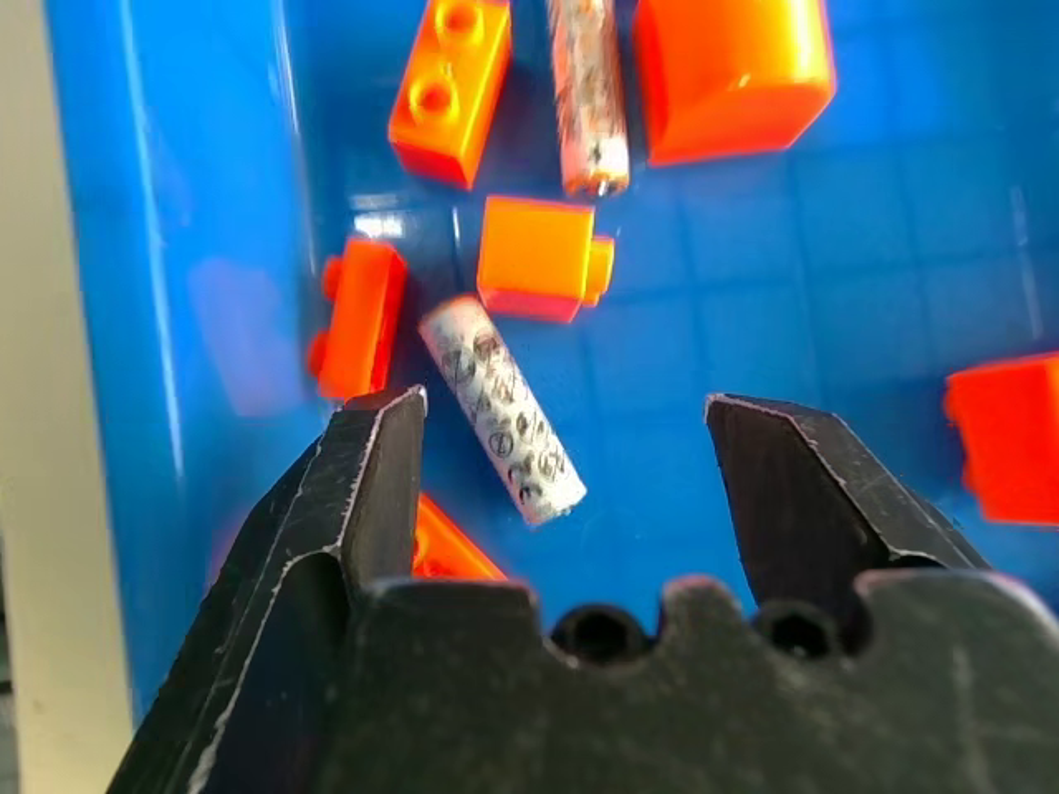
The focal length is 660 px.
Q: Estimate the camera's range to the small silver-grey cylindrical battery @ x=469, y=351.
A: 131 mm
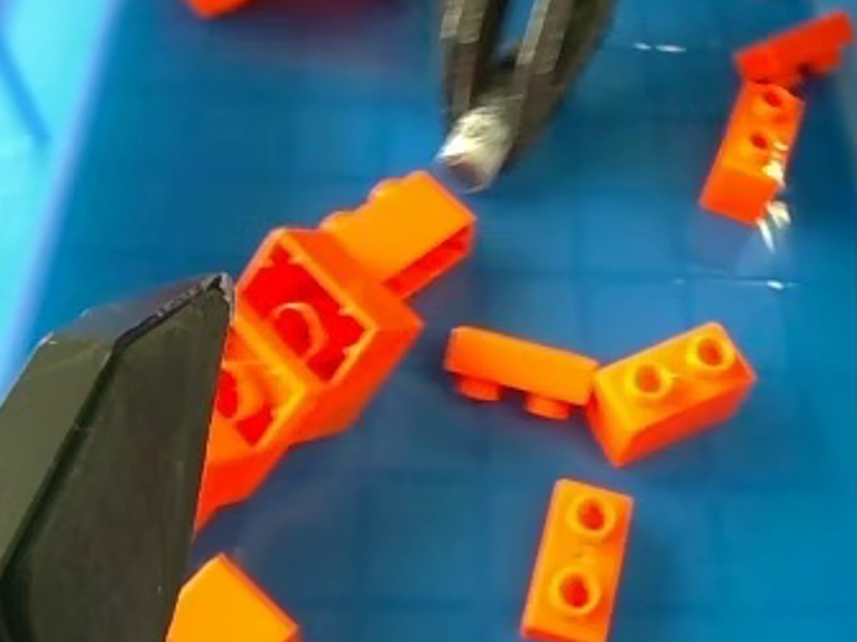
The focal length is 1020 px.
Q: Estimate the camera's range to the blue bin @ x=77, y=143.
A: 242 mm
